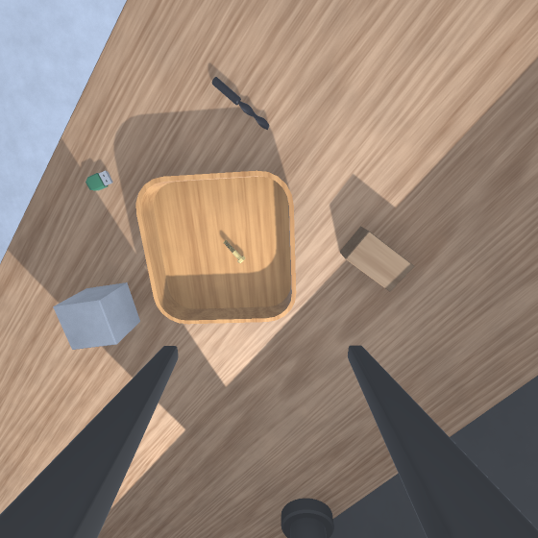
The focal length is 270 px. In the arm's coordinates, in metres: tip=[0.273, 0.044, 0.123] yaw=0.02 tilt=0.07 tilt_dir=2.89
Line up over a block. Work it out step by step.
Block: at (376, 258)
Spot straight below the gripper: (275, 242)
Offset right in the picture ≈ 0.110 m
Offset up in the picture ≈ -0.008 m
Picture right, in the arm's axes = (cos(yaw), sin(yaw)) = (cos(0.02), sin(0.02)) = (1.000, 0.020)
Picture up, in the arm's axes = (-sin(yaw), cos(yaw)) = (-0.020, 1.000)
Move = offset right * picture right + offset up * picture up = 0.110 * (1.000, 0.020) + (-0.008) * (-0.020, 1.000) = (0.110, -0.006) m
Target = tip + move = (0.273, 0.044) + (0.110, -0.006) = (0.383, 0.038) m
Distance to move = sqrt(0.110^2 + (-0.006)^2) = 0.110 m
Lined up already (within 0.02 m)? 0.110 >= 0.02, so no
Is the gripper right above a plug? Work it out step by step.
Plug: at (99, 181)
Spot straight below the gripper: (275, 242)
Offset right in the picture ≈ -0.200 m
Offset up in the picture ≈ 0.068 m
Picture right, in the arm's axes = (cos(yaw), sin(yaw)) = (cos(0.02), sin(0.02)) = (1.000, 0.020)
Picture up, in the arm's axes = (-sin(yaw), cos(yaw)) = (-0.020, 1.000)
Move = offset right * picture right + offset up * picture up = -0.200 * (1.000, 0.020) + 0.068 * (-0.020, 1.000) = (-0.201, 0.064) m
Target = tip + move = (0.273, 0.044) + (-0.201, 0.064) = (0.072, 0.108) m
Distance to move = sqrt((-0.201)^2 + 0.064^2) = 0.211 m
Lined up (within 0.02 m)? 0.211 >= 0.02, so no
